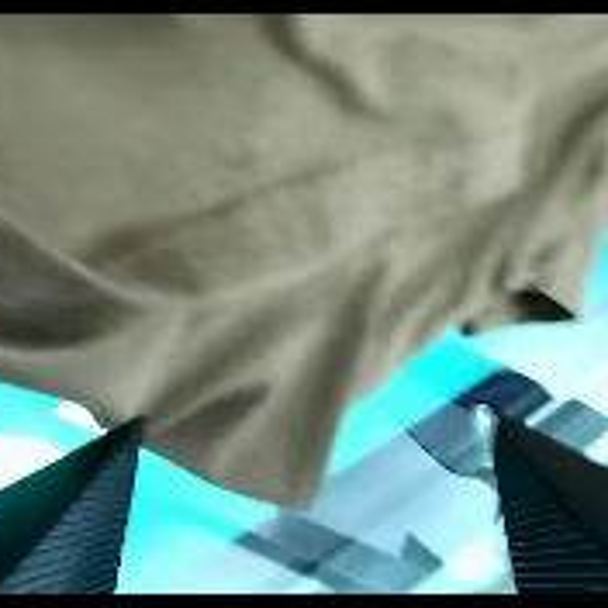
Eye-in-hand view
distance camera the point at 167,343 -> 235 mm
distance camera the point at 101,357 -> 220 mm
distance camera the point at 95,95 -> 189 mm
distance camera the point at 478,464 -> 385 mm
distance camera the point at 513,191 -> 321 mm
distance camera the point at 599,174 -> 349 mm
